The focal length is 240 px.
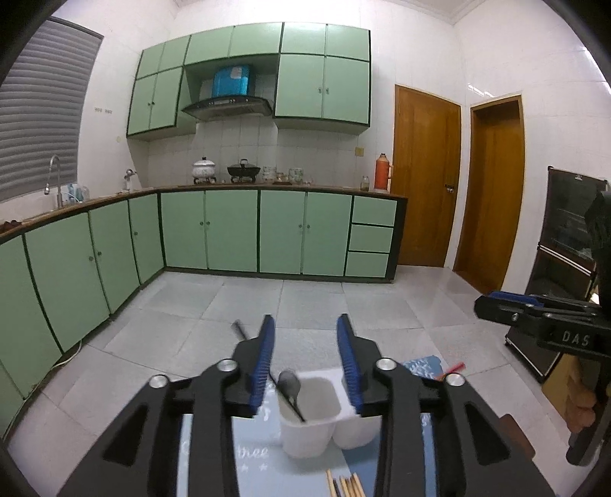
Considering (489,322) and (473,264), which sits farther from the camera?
(473,264)

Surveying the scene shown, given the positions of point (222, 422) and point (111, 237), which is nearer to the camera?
point (222, 422)

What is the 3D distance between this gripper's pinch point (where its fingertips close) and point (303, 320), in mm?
1363

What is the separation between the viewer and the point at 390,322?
57.07 inches

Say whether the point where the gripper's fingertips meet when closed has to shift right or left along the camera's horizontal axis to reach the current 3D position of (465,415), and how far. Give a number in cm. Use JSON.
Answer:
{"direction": "right", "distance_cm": 4.7}

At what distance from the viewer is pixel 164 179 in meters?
2.149

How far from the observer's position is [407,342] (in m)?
1.253

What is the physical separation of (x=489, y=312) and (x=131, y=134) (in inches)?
104.98

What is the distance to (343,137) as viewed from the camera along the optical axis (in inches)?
81.22

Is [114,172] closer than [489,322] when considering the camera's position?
No

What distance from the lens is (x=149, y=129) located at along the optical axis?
158.0 centimetres

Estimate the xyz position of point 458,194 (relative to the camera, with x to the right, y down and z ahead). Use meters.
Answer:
(1.781, -0.770, 2.236)

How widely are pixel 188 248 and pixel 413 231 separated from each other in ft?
7.570

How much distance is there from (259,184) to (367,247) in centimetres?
102.8

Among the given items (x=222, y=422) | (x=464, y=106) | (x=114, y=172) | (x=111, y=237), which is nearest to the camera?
(x=222, y=422)

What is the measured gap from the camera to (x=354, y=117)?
1.610 meters

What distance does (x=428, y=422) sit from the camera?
0.289m

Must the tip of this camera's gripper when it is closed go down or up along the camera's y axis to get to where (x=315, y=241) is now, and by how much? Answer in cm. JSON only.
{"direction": "up", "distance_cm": 18.7}

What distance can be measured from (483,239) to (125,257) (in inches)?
133.25

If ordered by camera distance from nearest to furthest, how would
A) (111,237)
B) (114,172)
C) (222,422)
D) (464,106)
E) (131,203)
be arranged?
(222,422)
(111,237)
(131,203)
(114,172)
(464,106)

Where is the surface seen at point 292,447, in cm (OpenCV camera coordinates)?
(-1.6, 24.2, 23.2)

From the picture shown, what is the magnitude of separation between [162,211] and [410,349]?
85.66 inches

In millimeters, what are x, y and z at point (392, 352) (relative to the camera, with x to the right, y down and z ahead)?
(489, 515, 1177)

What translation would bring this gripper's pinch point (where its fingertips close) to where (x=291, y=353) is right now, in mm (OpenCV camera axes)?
(-72, 450, 1027)

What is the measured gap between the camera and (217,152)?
6.837 feet

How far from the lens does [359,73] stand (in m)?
1.454

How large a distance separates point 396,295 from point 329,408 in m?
1.739
